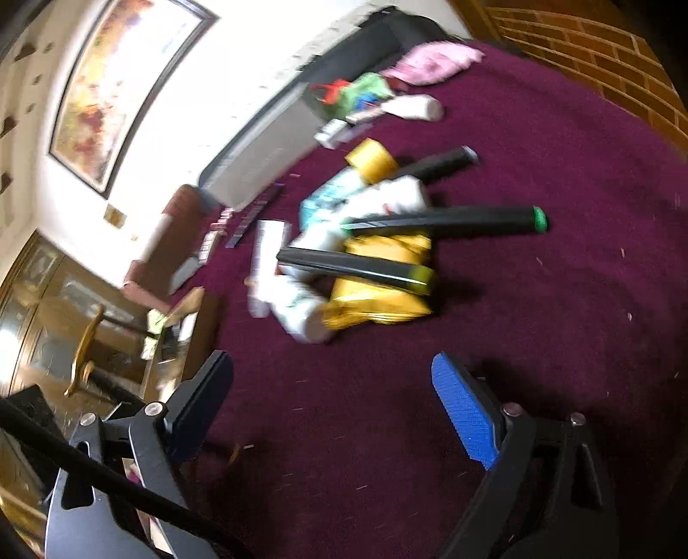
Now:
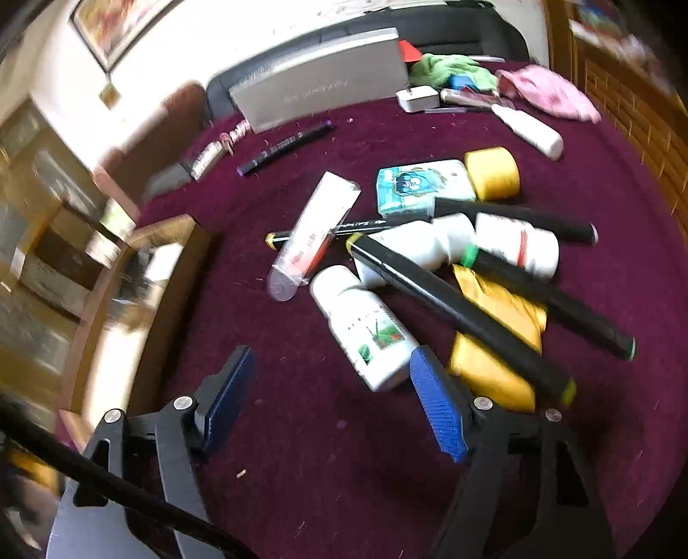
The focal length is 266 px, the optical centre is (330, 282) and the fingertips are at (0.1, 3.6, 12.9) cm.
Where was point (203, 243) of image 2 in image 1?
[213, 304]
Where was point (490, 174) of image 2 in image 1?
[365, 163]
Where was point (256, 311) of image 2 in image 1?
[246, 333]
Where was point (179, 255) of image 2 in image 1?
[195, 315]
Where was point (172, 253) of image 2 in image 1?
[193, 317]
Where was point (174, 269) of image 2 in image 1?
[194, 325]
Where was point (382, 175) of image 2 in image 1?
[302, 204]
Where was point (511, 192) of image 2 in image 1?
[390, 167]
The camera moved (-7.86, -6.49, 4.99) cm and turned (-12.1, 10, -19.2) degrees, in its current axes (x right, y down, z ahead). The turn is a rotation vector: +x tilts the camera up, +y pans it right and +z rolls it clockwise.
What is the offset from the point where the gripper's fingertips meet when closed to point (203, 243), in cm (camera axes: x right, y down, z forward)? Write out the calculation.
Same point in image 1: (213, 304)
Lens distortion: small
Without the rotation = (213, 304) rotated by (12.1, -10, 19.2) degrees = (159, 195)
Disparity in y = 195 - 243 = -48 px
Pixels from centre = 195 - 282 = -87 px
Depth = (focal length · move down - pixels from centre · move ahead) / disparity = (266 · (-6.49) - (-87) · 4.99) / (-48) = (-1726.34 - (-434.13)) / (-48) = -1292.21 / (-48) = 26.9 cm
Right of the camera ≈ -14.2 cm
Down from the camera ≈ -4.4 cm
From the fingertips = (right, down, depth) - fingertips = (-14.2, -4.4, 26.9) - (0.1, 3.6, 12.9) = (-14.3, -8.0, 14.0) cm
Between the fingers? no
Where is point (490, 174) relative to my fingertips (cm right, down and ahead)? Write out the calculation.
Same point in image 1: (365, 163)
Lens distortion: too large to triangulate
Depth ≈ 15.6 cm
Right of the camera ≈ 11.6 cm
Down from the camera ≈ -7.8 cm
From the fingertips = (right, down, depth) - fingertips = (11.6, -7.8, 15.6) - (0.1, 3.6, 12.9) = (11.5, -11.4, 2.7) cm
Between the fingers? no
